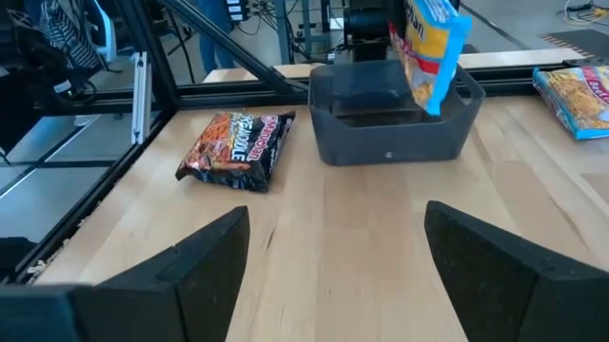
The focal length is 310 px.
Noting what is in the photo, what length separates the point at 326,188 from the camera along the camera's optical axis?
14.20 inches

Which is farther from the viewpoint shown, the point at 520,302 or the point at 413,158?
the point at 413,158

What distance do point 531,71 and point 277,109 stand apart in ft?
1.413

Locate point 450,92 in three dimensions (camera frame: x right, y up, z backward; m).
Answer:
(0.180, 0.095, -0.373)

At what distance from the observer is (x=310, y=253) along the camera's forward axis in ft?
0.963

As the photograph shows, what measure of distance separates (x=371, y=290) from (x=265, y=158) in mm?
196

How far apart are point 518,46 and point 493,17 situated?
1020 millimetres

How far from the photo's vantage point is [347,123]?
45.5 cm

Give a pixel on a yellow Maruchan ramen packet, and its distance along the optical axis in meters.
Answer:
(433, 47), 0.270 meters

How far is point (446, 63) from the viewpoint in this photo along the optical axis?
270 mm

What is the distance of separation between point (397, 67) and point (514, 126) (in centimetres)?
18.0

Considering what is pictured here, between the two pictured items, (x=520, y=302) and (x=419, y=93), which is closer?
(x=520, y=302)

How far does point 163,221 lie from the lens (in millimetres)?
344

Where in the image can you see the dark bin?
(390, 124)

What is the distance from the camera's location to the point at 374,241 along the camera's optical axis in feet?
0.972

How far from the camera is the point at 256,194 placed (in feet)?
1.198

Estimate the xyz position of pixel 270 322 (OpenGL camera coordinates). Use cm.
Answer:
(-2.5, -12.1, -24.4)

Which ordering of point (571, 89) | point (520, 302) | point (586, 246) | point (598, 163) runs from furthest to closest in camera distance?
1. point (571, 89)
2. point (598, 163)
3. point (586, 246)
4. point (520, 302)

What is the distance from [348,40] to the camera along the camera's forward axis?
0.449 m
